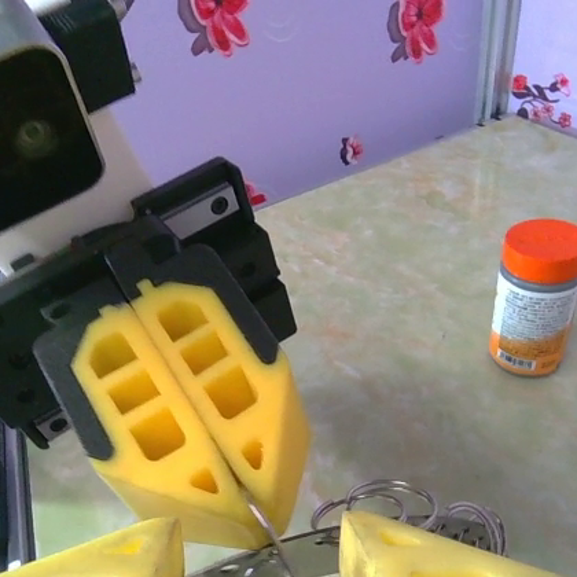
Query: what depth is the white label at <526, 315> at
Result: 36.6 cm
Query: What is the depth value of the orange-capped bottle?
Result: 33.8 cm
Query: From end to end, how long is the orange-capped bottle?
Result: 11.4 cm
